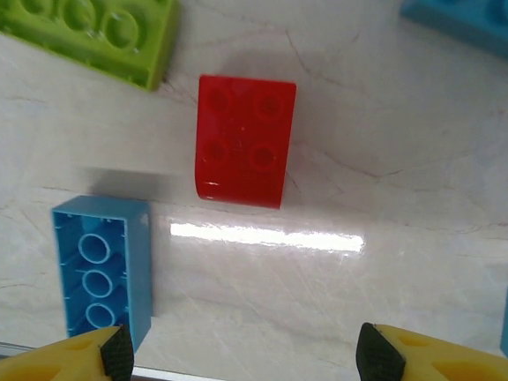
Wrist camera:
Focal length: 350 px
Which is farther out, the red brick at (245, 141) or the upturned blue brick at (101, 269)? That would be the upturned blue brick.
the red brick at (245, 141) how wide About 3.2 centimetres.
